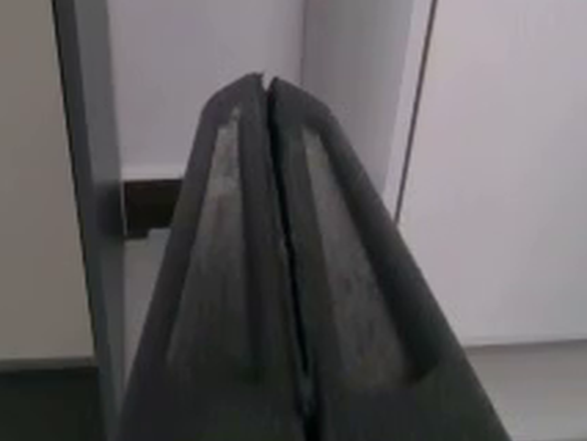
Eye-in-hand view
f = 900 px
pixel (67,136) distance from lens: 19.4 inches
pixel (323,75) distance from lens: 28.7 inches
pixel (59,340) distance from lens: 23.8 inches
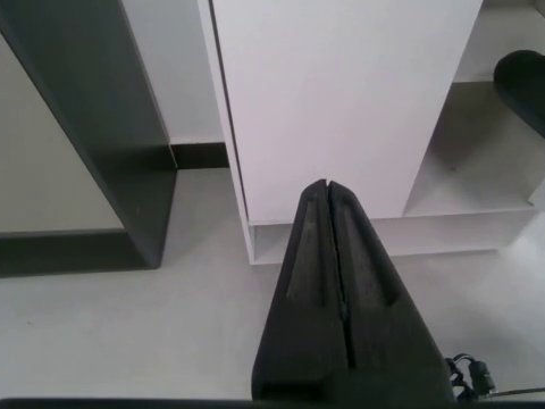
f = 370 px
pixel (25,66) distance from lens: 15.5 inches
pixel (476,310) distance from lens: 26.8 inches
pixel (23,383) distance from lens: 25.0 inches
